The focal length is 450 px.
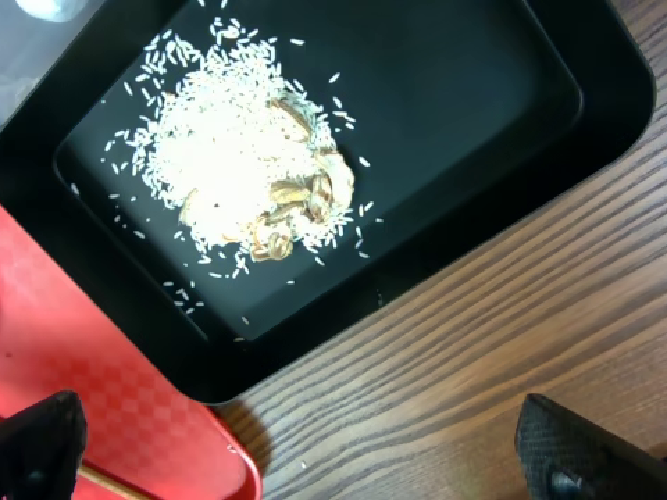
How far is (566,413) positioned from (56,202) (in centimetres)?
27.0

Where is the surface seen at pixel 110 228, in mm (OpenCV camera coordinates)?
(-137, -13, 266)

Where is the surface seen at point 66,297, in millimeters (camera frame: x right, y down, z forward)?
(-179, 32, 287)

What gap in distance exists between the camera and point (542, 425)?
0.292 feet

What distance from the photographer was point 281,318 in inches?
10.90

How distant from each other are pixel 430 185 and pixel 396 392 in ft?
0.439

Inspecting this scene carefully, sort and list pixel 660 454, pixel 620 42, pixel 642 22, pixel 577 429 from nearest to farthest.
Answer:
1. pixel 577 429
2. pixel 620 42
3. pixel 642 22
4. pixel 660 454

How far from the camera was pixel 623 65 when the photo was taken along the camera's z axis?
0.190 m

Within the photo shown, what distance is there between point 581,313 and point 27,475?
265 mm

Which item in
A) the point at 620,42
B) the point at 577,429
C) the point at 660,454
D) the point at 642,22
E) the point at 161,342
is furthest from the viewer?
the point at 660,454

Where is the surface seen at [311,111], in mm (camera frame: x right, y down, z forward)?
(-11, -71, 230)

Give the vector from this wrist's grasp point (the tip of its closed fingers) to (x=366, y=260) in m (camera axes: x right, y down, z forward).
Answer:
(0.025, -0.029, 0.164)

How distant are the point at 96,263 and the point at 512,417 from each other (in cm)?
26.9

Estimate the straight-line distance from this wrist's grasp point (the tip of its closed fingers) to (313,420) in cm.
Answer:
22.5

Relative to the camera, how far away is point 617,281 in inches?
9.86

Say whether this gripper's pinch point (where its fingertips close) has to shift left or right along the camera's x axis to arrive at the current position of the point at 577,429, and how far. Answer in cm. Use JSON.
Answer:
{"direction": "right", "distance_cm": 4.8}

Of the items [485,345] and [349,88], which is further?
[485,345]

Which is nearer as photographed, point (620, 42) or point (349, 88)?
point (620, 42)

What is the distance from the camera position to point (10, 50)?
18.9 centimetres

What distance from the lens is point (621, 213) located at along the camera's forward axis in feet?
0.780

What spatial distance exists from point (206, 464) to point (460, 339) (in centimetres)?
20.6

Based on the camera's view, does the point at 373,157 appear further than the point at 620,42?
Yes

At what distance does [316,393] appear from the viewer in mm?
296

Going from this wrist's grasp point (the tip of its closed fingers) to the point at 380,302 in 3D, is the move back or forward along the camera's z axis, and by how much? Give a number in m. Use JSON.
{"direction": "forward", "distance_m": 0.134}

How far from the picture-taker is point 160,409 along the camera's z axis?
1.023 ft

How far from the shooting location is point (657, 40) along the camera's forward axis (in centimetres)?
21.0

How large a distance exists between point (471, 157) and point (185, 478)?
0.303m
